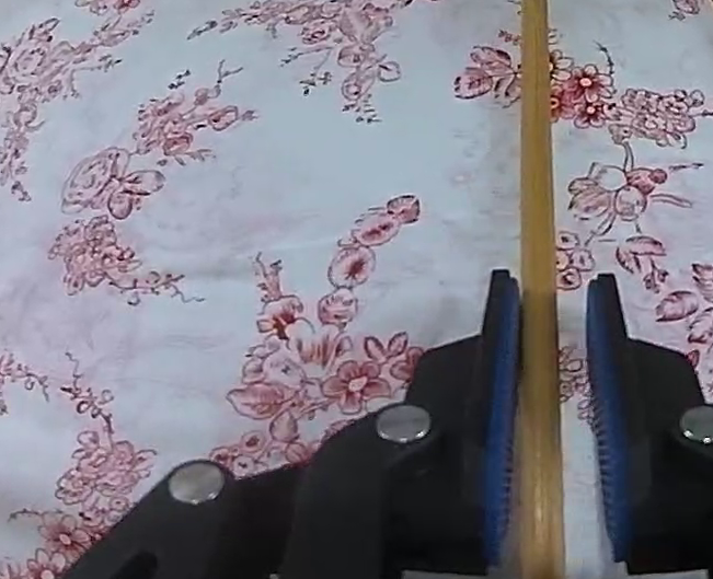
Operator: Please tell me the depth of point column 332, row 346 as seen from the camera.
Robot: Somewhere near 14 centimetres.
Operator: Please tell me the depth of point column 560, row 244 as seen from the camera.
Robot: Somewhere near 14 centimetres.
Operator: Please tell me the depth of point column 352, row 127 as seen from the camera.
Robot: Somewhere near 16 centimetres.
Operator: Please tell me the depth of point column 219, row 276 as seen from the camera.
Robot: Somewhere near 15 centimetres.
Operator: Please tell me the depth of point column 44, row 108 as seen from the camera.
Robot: Somewhere near 18 centimetres.
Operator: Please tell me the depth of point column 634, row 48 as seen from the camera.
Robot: Somewhere near 16 centimetres.
